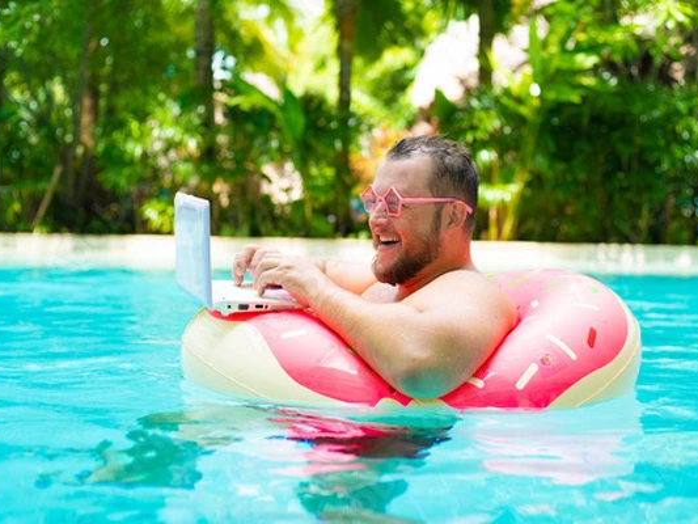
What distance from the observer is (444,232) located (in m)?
3.23

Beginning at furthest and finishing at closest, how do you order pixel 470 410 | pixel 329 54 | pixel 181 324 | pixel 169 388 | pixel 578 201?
pixel 329 54 → pixel 578 201 → pixel 181 324 → pixel 169 388 → pixel 470 410

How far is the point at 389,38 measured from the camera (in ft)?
48.0

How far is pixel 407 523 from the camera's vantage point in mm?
2216

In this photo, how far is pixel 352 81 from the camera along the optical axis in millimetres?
25125

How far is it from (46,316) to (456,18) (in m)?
9.01

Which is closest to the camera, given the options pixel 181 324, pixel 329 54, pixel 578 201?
pixel 181 324

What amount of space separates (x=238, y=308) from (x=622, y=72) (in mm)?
11901

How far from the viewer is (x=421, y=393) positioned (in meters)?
3.01

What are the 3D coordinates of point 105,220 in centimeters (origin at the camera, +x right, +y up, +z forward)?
(-321, 54, 1377)

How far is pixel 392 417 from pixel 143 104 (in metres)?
10.8

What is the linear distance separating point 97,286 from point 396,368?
5.37m

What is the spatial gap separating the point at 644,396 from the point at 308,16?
63.9ft

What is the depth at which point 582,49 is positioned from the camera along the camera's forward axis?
1141 centimetres

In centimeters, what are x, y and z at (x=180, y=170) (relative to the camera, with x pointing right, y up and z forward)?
(-198, 107, 1222)

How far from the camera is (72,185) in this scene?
13572 millimetres

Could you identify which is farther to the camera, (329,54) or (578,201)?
(329,54)

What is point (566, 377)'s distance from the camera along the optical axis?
3.28 metres

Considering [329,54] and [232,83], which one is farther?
[329,54]

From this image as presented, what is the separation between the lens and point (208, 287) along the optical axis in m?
3.35

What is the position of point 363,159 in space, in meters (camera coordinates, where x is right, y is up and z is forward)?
(0.20, 1.46, 14.77)

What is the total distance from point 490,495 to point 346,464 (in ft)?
1.27

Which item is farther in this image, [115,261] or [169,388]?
[115,261]
